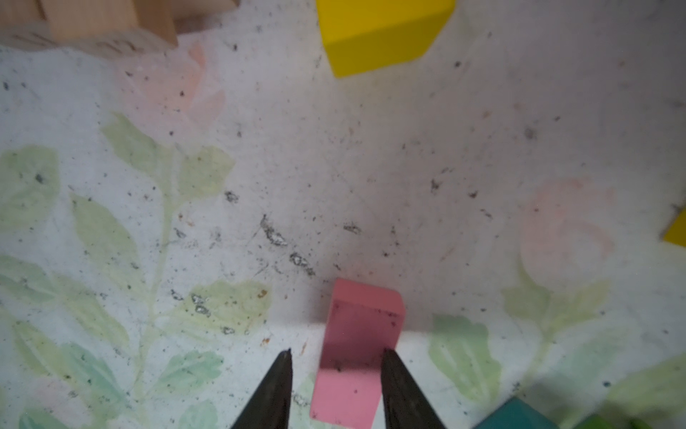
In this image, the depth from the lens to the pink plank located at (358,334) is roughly 9 centimetres.
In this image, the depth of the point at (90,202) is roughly 10 centimetres.
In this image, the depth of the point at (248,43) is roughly 8 centimetres.
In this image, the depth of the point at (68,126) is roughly 10 centimetres.
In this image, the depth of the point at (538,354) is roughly 11 centimetres.
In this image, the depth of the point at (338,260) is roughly 10 centimetres.
